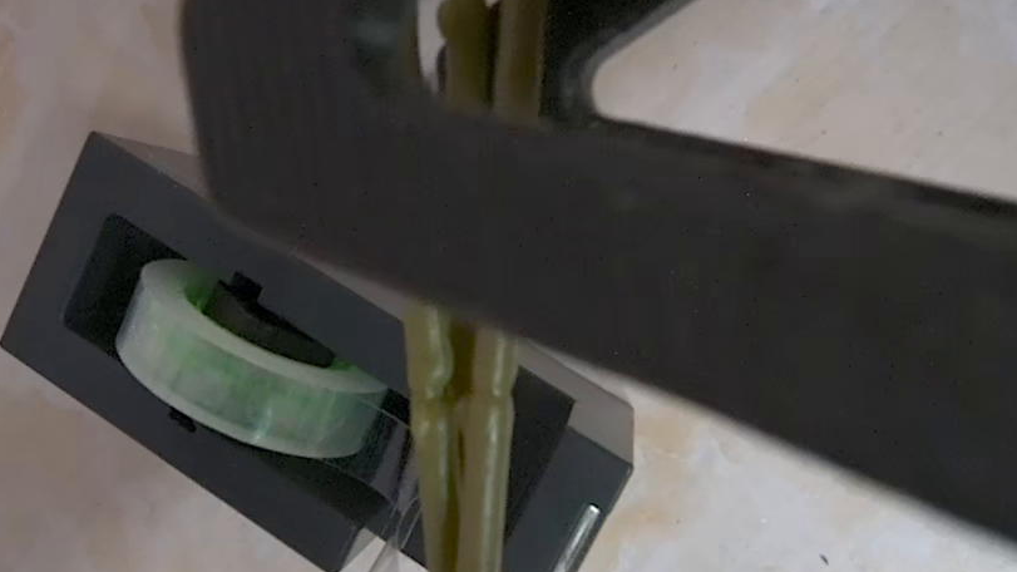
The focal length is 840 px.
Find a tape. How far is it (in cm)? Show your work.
Location: (236, 376)
Endpoints: (131, 299), (360, 449)
Apparent span = √((360 - 131)² + (449 - 299)²) = 274 px
True span ≈ 4.6 cm
Distance = focal length · true span / apparent span = 840 · 4.6 / 274 = 14.1 cm
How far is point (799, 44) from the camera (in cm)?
18.1
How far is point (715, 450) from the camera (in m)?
0.186
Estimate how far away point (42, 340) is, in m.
0.158
